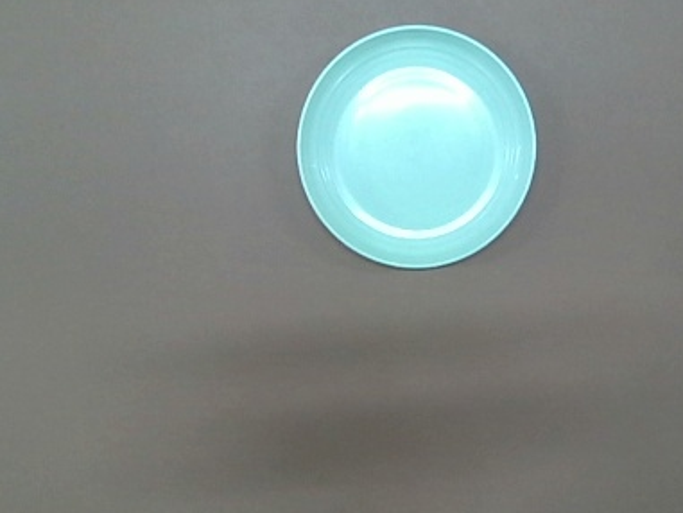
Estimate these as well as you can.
Prompt: is the spot at (510, 474) closer than 100 centimetres to the camera
Response: yes

Prompt: How far off is the spot at (631, 167) from the spot at (585, 34)? (Unit: centimeters) Digits only.
Response: 12.0

Prompt: Checking: how far is the spot at (631, 167) from my camera right now? (Unit: centimeters) Digits only.
Response: 59.0

